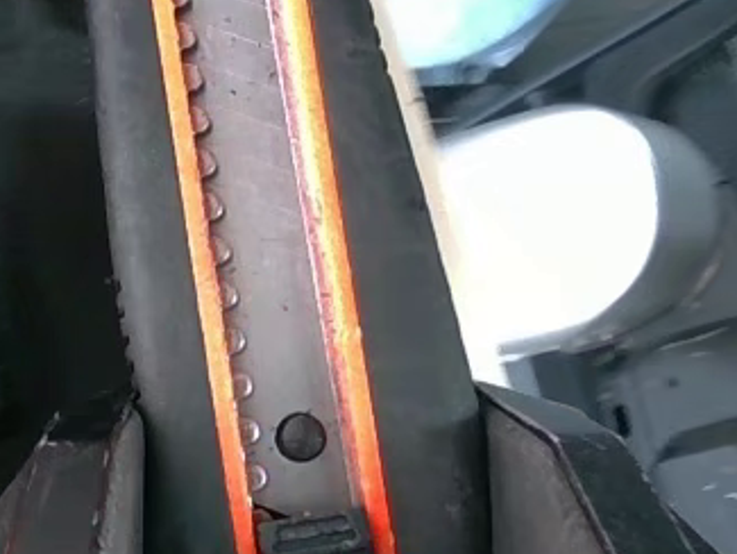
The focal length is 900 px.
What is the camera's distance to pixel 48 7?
12.3 cm

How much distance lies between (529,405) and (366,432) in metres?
0.02

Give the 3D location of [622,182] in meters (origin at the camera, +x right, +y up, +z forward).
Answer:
(0.085, 0.031, 0.325)

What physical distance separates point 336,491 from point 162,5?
6.1 centimetres

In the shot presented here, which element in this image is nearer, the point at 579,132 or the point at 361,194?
the point at 361,194

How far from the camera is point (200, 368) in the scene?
93mm

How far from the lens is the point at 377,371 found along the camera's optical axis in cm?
9.5

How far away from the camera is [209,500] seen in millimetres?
88

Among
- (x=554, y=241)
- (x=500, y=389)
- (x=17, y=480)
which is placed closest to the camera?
(x=17, y=480)

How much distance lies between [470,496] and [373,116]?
0.145ft

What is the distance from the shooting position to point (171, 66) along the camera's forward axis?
0.10m

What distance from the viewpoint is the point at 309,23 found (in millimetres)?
108

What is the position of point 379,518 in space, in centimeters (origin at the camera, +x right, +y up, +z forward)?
(0.1, -2.4, 9.0)

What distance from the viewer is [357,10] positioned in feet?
0.36

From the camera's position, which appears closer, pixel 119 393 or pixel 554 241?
pixel 119 393

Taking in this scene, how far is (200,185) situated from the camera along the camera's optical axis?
0.10m

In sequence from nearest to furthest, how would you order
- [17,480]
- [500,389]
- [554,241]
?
1. [17,480]
2. [500,389]
3. [554,241]

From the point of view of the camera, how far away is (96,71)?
107 millimetres

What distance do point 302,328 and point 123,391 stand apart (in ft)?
0.07

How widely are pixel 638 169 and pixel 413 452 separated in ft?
0.83

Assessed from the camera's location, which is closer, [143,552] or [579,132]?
[143,552]

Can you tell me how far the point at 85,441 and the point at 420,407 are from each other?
0.04 metres

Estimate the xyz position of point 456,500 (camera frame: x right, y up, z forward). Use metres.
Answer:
(0.009, -0.023, 0.092)
